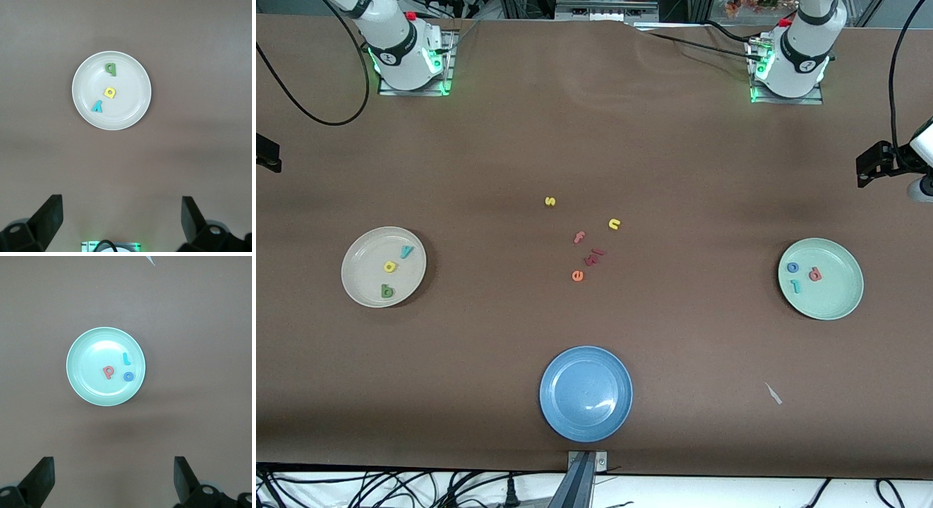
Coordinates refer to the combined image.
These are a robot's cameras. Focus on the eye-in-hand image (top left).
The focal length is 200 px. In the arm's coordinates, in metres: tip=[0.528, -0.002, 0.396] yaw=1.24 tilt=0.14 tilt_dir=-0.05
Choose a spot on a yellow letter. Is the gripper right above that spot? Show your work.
Yellow letter: pixel (110, 93)
Where the gripper would land: (126, 113)
Gap right in the image ~ -0.042 m
Gap up in the image ~ 0.054 m
Image right, in the arm's axes = (cos(yaw), sin(yaw)) = (cos(1.24), sin(1.24)) = (0.325, 0.946)
Image up, in the arm's axes = (-sin(yaw), cos(yaw)) = (-0.946, 0.325)
Move = gap right * image right + gap up * image up = -0.042 * (0.325, 0.946) + 0.054 * (-0.946, 0.325) = (-0.065, -0.022) m
Goal = tip + move = (0.528, -0.002) + (-0.065, -0.022) = (0.463, -0.024) m
Length of the move = sqrt((-0.065)**2 + (-0.022)**2) = 0.069 m
Lined up (within 0.02 m)? 0.069 >= 0.02, so no
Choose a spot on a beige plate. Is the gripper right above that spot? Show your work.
Beige plate: pixel (131, 105)
Where the gripper would land: (126, 113)
Gap right in the image ~ 0.013 m
Gap up in the image ~ 0.021 m
Image right, in the arm's axes = (cos(yaw), sin(yaw)) = (cos(1.24), sin(1.24)) = (0.325, 0.946)
Image up, in the arm's axes = (-sin(yaw), cos(yaw)) = (-0.946, 0.325)
Move = gap right * image right + gap up * image up = 0.013 * (0.325, 0.946) + 0.021 * (-0.946, 0.325) = (-0.016, 0.019) m
Goal = tip + move = (0.528, -0.002) + (-0.016, 0.019) = (0.512, 0.017) m
Length of the move = sqrt((-0.016)**2 + 0.019**2) = 0.025 m
Lined up (within 0.02 m)? 0.025 >= 0.02, so no
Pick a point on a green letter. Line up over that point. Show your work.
Green letter: pixel (110, 68)
Where the gripper would land: (126, 113)
Gap right in the image ~ -0.039 m
Gap up in the image ~ 0.117 m
Image right, in the arm's axes = (cos(yaw), sin(yaw)) = (cos(1.24), sin(1.24)) = (0.325, 0.946)
Image up, in the arm's axes = (-sin(yaw), cos(yaw)) = (-0.946, 0.325)
Move = gap right * image right + gap up * image up = -0.039 * (0.325, 0.946) + 0.117 * (-0.946, 0.325) = (-0.123, 0.001) m
Goal = tip + move = (0.528, -0.002) + (-0.123, 0.001) = (0.405, -0.001) m
Length of the move = sqrt((-0.123)**2 + 0.001**2) = 0.123 m
Lined up before moving (within 0.02 m)? 0.123 >= 0.02, so no
